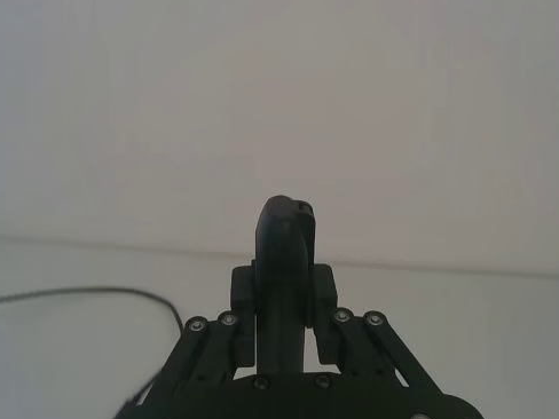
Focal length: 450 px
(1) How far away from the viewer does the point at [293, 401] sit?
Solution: 111 millimeters
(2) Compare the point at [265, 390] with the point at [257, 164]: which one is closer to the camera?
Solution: the point at [265, 390]
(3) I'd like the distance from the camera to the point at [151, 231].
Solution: 647 millimeters
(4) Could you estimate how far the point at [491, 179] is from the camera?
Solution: 533 millimeters
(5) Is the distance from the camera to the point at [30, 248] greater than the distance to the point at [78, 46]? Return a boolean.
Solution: true
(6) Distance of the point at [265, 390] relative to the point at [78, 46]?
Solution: 561 millimeters
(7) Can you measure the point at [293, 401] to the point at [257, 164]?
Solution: 477 millimeters
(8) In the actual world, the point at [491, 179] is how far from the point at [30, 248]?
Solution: 624 millimeters
